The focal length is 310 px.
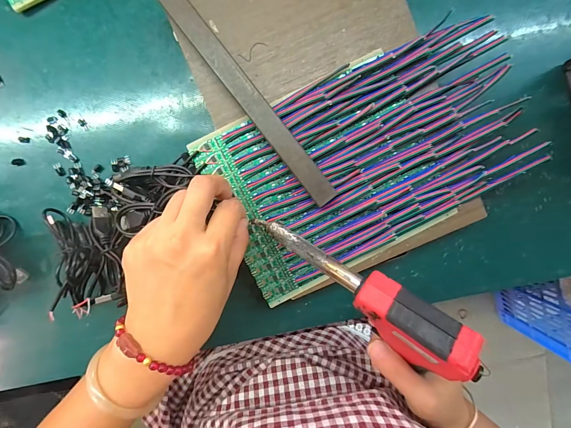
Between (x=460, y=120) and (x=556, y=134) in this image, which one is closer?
(x=460, y=120)

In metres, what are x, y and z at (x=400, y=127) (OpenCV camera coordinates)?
(0.102, -0.077, 0.275)

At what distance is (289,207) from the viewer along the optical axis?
28.2cm

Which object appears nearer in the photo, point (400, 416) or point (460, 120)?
point (400, 416)

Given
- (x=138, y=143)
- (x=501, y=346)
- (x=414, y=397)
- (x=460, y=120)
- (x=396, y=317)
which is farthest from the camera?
(x=501, y=346)

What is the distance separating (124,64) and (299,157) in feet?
0.639

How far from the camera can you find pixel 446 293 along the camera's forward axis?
0.334m

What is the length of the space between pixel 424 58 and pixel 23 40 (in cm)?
37.3

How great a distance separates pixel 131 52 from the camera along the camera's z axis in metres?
0.297

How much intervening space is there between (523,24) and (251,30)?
27.2 centimetres

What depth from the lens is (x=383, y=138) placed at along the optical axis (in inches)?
10.77

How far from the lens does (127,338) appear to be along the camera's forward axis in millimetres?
211

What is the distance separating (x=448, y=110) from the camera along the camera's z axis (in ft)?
0.898

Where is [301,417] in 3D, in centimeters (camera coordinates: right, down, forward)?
(1.2, 15.8, 23.9)

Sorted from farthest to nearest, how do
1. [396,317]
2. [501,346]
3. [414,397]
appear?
[501,346] → [414,397] → [396,317]

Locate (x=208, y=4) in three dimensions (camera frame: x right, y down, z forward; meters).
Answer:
(-0.067, -0.183, 0.269)

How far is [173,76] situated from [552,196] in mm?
408

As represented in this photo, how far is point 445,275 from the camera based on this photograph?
33.0 centimetres

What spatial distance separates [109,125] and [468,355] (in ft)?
1.148

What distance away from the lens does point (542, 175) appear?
1.073 feet

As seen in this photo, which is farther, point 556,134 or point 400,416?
point 556,134

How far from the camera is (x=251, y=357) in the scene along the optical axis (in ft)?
1.155

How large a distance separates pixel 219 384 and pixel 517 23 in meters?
0.489
